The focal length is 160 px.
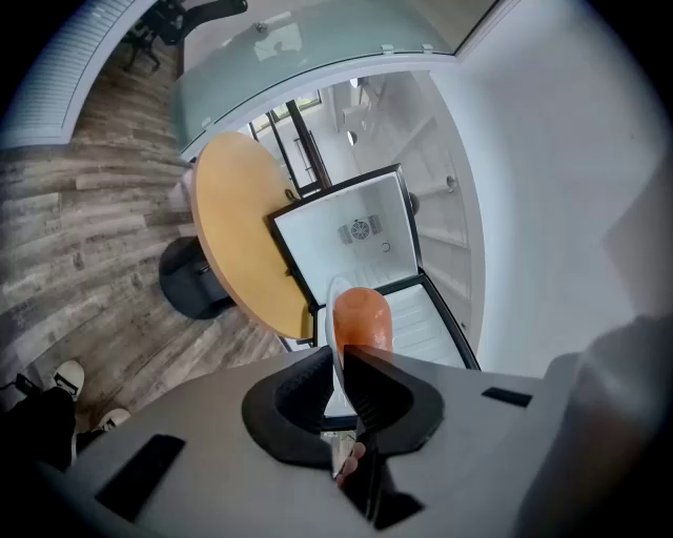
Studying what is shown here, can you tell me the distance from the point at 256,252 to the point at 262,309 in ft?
0.523

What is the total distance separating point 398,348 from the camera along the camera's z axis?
403 mm

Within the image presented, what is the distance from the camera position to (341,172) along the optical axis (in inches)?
167.02

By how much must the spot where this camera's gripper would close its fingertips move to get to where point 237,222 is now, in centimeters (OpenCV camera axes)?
(-27.3, -17.4, 25.8)

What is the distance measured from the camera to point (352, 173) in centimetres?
422.5

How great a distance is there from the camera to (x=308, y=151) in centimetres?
97.6

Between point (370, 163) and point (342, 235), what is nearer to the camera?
point (342, 235)

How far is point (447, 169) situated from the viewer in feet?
7.251

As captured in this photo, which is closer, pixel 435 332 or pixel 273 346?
pixel 435 332

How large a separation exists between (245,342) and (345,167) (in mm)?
4768

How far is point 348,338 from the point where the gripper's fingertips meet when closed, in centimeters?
0.2

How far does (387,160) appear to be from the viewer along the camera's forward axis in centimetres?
393.3

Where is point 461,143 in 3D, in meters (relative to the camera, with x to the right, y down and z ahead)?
(0.984, -1.000, 0.879)

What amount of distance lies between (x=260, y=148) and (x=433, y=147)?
3.231 metres

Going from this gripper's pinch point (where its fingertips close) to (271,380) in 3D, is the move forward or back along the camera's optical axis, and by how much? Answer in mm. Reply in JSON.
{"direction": "back", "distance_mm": 48}

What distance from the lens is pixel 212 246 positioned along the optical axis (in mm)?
275

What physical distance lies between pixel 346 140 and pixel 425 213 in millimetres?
3016

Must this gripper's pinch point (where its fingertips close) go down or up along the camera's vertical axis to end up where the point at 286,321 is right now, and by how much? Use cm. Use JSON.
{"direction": "down", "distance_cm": 10.7}

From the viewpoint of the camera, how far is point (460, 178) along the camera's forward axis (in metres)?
1.114

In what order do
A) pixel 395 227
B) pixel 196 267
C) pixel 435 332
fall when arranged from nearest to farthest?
pixel 435 332 → pixel 395 227 → pixel 196 267

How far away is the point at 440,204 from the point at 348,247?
339.9cm

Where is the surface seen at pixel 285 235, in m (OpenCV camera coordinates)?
(-0.177, -0.109, 0.515)

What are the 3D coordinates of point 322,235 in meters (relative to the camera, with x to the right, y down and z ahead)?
(-0.071, -0.146, 0.709)

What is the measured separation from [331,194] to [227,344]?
1089 millimetres

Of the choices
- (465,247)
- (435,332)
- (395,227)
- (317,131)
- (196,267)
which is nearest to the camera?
(435,332)

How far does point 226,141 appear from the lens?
1.206 feet

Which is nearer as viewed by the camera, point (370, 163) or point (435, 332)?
point (435, 332)
